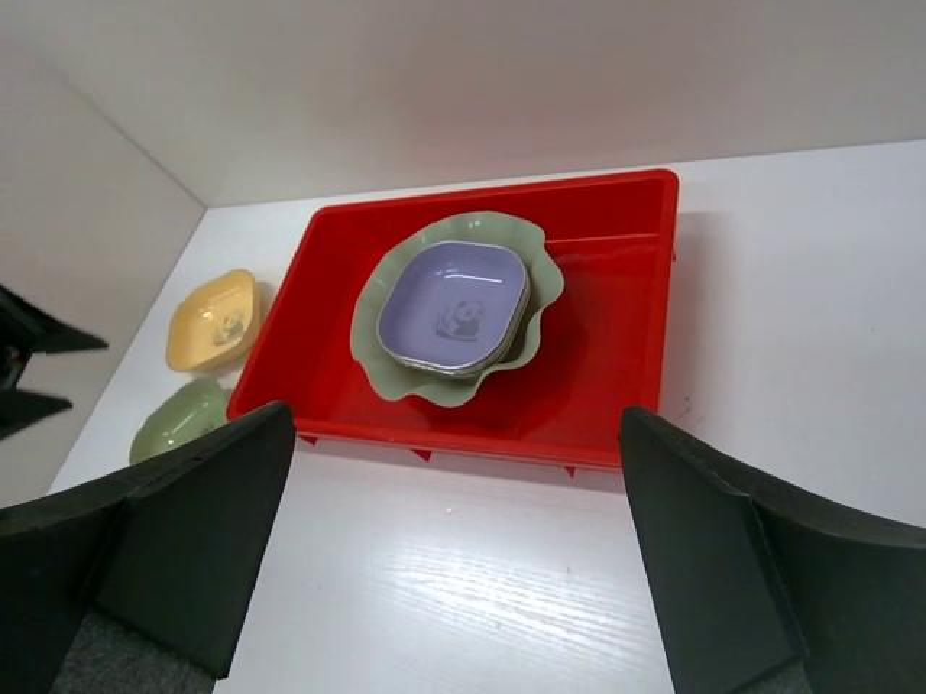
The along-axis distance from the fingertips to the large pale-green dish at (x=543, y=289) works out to 30.5 cm.
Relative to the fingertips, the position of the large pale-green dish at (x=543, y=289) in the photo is higher.
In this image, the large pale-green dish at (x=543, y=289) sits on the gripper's right.
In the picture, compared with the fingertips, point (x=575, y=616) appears lower.
